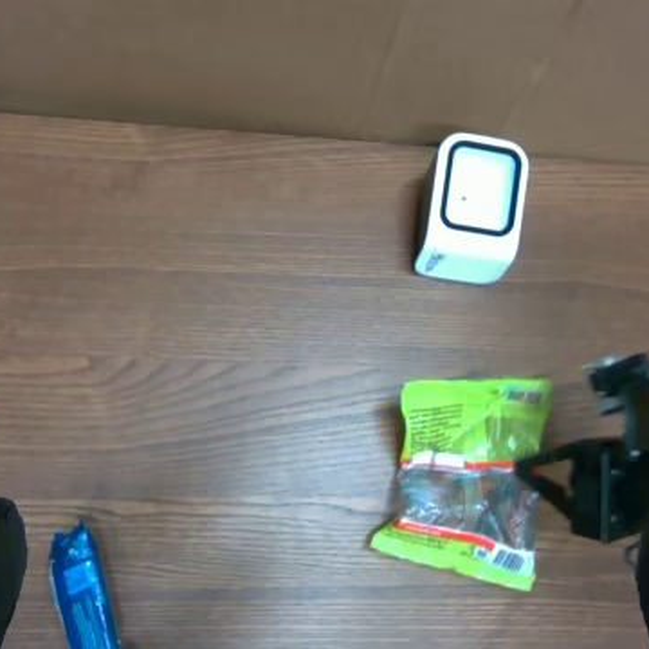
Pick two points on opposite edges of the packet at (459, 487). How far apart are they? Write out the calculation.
Real size: about 17.1 cm
Opposite edges: (452, 569), (469, 380)
Apparent size = sqrt((469 - 452)^2 + (569 - 380)^2) = 190 px
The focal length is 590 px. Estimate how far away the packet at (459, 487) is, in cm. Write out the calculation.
Depth = focal length * real size / apparent size = 590 * 17.1 / 190 = 53.1 cm
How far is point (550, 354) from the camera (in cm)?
59.0
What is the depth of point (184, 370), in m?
0.534
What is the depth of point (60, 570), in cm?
43.6
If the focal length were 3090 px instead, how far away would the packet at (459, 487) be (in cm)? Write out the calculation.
Depth = focal length * real size / apparent size = 3090 * 17.1 / 190 = 278.1 cm
